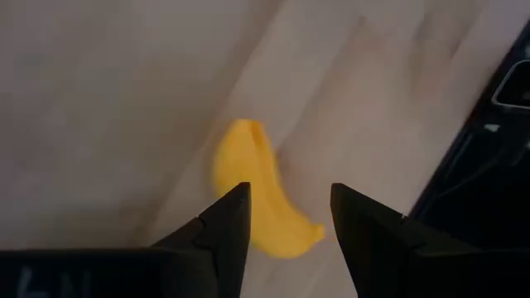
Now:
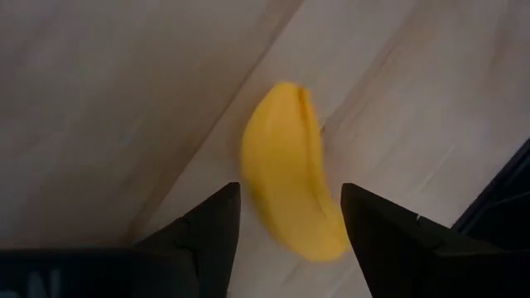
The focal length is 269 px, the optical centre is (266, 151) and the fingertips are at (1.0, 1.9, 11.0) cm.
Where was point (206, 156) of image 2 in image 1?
[186, 184]
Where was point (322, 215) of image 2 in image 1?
[285, 221]
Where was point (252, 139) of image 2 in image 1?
[219, 168]
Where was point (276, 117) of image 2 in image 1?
[236, 149]
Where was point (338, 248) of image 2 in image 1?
[304, 247]
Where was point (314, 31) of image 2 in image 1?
[263, 77]
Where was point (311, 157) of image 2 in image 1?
[269, 179]
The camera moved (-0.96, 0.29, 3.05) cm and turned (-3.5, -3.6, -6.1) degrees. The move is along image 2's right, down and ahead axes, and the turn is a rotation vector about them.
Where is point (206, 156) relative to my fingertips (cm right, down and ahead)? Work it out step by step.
In image 1: (186, 184)
Lens distortion: small
With the camera's turn undone = (186, 184) rotated by (3.5, 3.6, 6.1) degrees = (202, 159)
Shift in x = 202 - 206 = -4 px, too small to triangulate
Depth by eye ≈ 12.3 cm
Right of the camera = (x - centre x) * depth / focal length = (206 - 266) * 12.3 / 269 = -2.7 cm
Down from the camera = (y - centre y) * depth / focal length = (156 - 151) * 12.3 / 269 = 0.2 cm
Offset = (right, down, depth) - fingertips = (-2.7, 0.2, 12.3) - (1.0, 1.9, 11.0) = (-3.7, -1.7, 1.3) cm
Between the fingers? no
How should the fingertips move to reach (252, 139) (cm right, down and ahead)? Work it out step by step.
In image 1: (219, 168)
Lens distortion: small
With the camera's turn undone = (219, 168) rotated by (3.5, 3.6, 6.1) degrees = (236, 147)
Shift in x = 236 - 252 = -16 px
Pixels from centre = 236 - 266 = -30 px
Depth = (focal length * move right - pixels from centre * move ahead) / shift = (269 * (-0.96) - (-30) * 3.05) / (-16) = (-258.24 - (-91.5)) / (-16) = -166.74 / (-16) = 10.4 cm
Right of the camera = (x - centre x) * depth / focal length = (252 - 266) * 10.4 / 269 = -0.5 cm
Down from the camera = (y - centre y) * depth / focal length = (139 - 151) * 10.4 / 269 = -0.5 cm
Offset = (right, down, depth) - fingertips = (-0.5, -0.5, 10.4) - (1.0, 1.9, 11.0) = (-1.5, -2.4, -0.6) cm
Between the fingers? no
